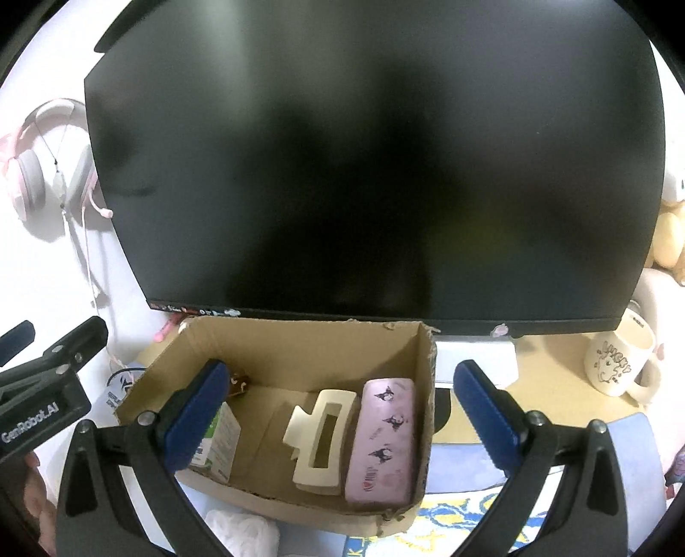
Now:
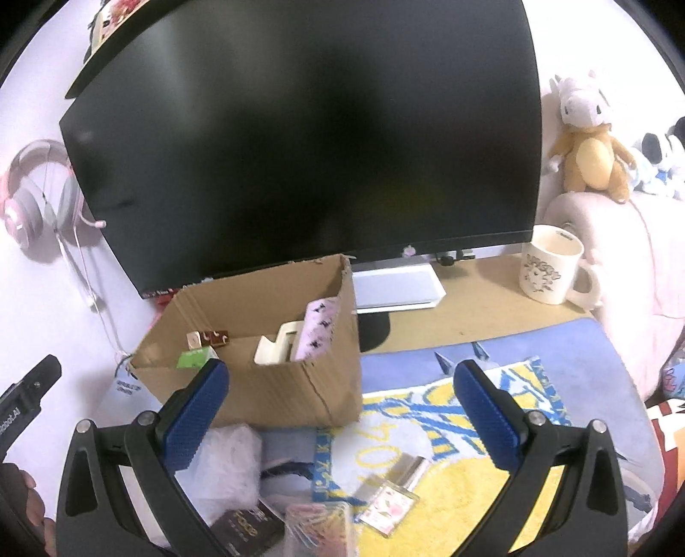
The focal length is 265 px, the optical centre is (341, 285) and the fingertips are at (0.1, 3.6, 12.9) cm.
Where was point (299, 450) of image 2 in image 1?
[323, 551]
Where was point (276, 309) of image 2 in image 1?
[319, 368]
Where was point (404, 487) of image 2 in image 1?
out of view
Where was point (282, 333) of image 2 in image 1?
[321, 403]
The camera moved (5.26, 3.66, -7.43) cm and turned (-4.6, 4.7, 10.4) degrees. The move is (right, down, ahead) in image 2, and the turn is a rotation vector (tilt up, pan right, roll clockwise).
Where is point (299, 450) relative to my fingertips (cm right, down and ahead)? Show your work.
In image 1: (323, 551)
Lens distortion: too large to triangulate
Depth ≈ 21.6 cm
Right of the camera ≈ -4.0 cm
Down from the camera ≈ 15.8 cm
Offset = (right, down, depth) − fingertips = (-4.0, 15.8, 21.6) − (0.1, 3.6, 12.9) = (-4.1, 12.2, 8.7) cm
Between the fingers? no
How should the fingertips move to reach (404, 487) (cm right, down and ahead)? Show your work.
In image 1: out of view, so can't triangulate
Depth ≈ 15.6 cm
Right of the camera ≈ 4.9 cm
Down from the camera ≈ 15.6 cm
Offset = (right, down, depth) − fingertips = (4.9, 15.6, 15.6) − (0.1, 3.6, 12.9) = (4.8, 12.0, 2.7) cm
Between the fingers? no
